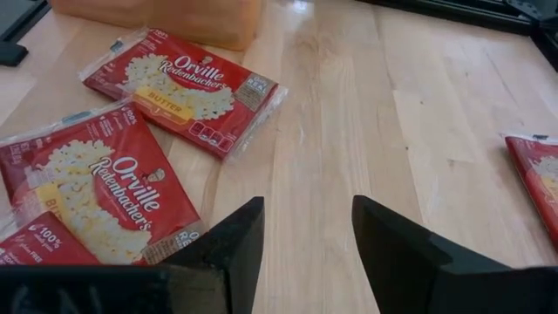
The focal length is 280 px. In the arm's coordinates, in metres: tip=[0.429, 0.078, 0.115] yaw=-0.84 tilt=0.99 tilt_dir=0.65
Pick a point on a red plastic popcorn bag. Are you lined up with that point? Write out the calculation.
Red plastic popcorn bag: at (534, 149)
Spot straight below the gripper: (276, 279)
Offset right in the picture ≈ 0.286 m
Offset up in the picture ≈ 0.141 m
Picture right, in the arm's axes = (cos(yaw), sin(yaw)) = (cos(-0.84), sin(-0.84)) = (0.667, -0.745)
Picture up, in the arm's axes = (-sin(yaw), cos(yaw)) = (0.745, 0.667)
Move = offset right · picture right + offset up · picture up = 0.286 · (0.667, -0.745) + 0.141 · (0.745, 0.667) = (0.296, -0.119) m
New position = tip + move = (0.429, 0.078) + (0.296, -0.119) = (0.725, -0.041) m
Length of the move = √(0.296² + (-0.119)²) = 0.319 m
Lined up (within 0.02 m)? 0.319 ≥ 0.02, so no
